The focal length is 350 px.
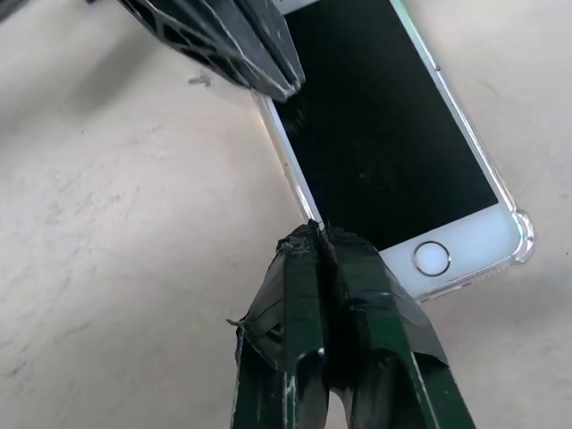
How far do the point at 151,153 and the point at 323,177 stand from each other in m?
0.062

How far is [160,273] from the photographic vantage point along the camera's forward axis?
11.4 cm

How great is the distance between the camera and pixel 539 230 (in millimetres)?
104

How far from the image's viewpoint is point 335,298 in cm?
6.7

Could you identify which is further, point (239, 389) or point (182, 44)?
point (182, 44)

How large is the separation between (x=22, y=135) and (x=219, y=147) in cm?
7.7

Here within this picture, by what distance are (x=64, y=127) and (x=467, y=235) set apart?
0.143 meters

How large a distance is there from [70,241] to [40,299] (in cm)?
2.1

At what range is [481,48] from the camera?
0.386ft

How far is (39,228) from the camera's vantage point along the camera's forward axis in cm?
12.3

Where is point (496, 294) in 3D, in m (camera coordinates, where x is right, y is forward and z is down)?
(0.061, 0.100, 0.023)

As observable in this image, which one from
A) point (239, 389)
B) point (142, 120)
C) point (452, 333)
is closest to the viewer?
point (239, 389)

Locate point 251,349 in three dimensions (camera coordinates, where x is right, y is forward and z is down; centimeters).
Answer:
(-0.5, 6.0, 2.3)

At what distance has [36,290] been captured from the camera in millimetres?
117

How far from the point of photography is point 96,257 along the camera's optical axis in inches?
4.64

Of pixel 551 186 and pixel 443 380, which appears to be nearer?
pixel 443 380

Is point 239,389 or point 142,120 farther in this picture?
point 142,120

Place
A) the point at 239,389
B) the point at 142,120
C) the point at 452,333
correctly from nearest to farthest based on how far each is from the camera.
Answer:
the point at 239,389
the point at 452,333
the point at 142,120

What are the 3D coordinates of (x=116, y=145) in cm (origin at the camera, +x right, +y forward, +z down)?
(-5.9, 12.7, -2.5)

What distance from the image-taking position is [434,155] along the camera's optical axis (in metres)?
0.108

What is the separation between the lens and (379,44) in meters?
0.116

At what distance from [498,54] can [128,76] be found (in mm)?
131

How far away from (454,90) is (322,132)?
0.152 feet
